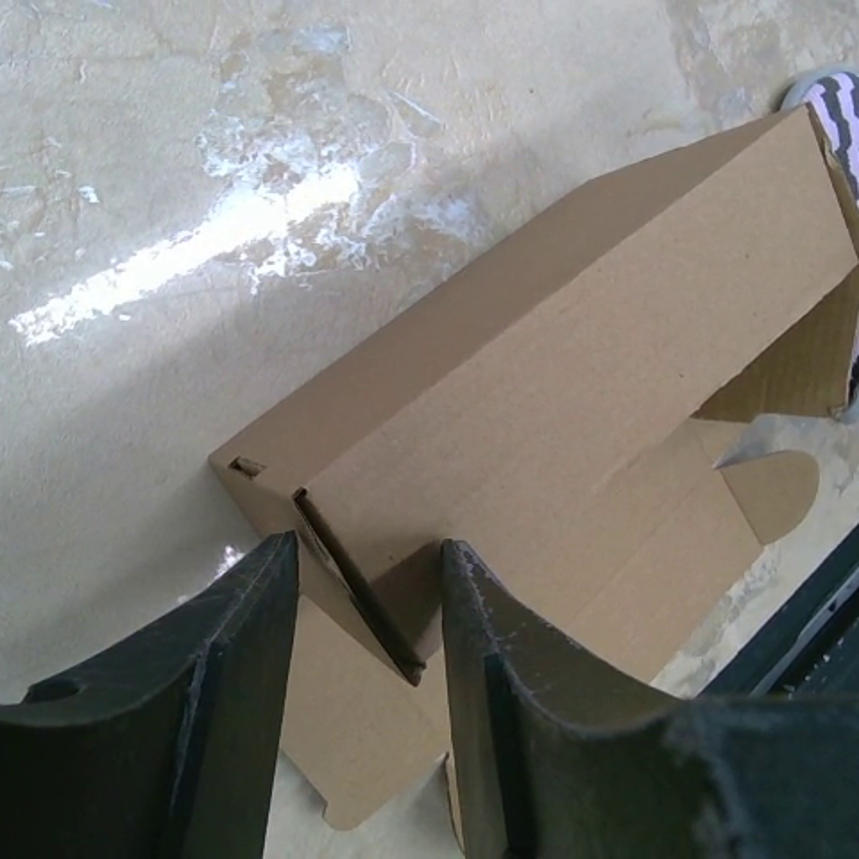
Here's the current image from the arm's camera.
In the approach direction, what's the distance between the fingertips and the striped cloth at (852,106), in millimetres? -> 248 millimetres.
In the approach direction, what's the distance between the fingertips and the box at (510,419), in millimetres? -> 24 millimetres.
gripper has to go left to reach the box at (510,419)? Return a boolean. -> False
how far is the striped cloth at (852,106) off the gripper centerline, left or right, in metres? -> Right 0.220 metres.
